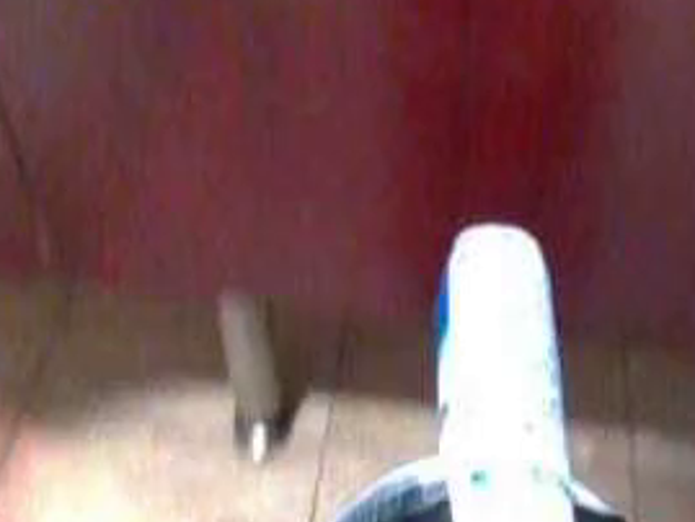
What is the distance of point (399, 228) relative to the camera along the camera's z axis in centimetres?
60.3

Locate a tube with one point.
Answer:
[494,357]

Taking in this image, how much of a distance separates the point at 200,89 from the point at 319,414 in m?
0.340

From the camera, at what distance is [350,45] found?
0.529 m

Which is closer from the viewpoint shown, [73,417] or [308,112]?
[308,112]

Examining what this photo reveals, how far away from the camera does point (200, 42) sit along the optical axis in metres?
0.549

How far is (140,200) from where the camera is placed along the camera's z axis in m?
0.634

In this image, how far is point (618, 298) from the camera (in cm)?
60.1

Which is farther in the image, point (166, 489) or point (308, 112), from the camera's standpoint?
point (166, 489)

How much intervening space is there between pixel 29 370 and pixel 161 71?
41.6cm

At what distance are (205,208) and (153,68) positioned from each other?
0.091 m

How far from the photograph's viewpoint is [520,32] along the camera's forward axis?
1.643 feet

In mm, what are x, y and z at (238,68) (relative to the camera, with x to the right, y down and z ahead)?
(-67, -93, 555)

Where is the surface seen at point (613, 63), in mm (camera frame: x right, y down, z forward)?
(163, -91, 499)

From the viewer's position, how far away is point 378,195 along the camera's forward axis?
591mm

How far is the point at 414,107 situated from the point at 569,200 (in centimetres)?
11.7

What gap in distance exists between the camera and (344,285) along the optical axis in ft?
2.119
